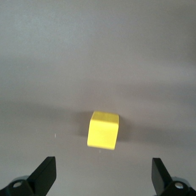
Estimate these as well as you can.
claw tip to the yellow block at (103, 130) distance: 11.8 centimeters
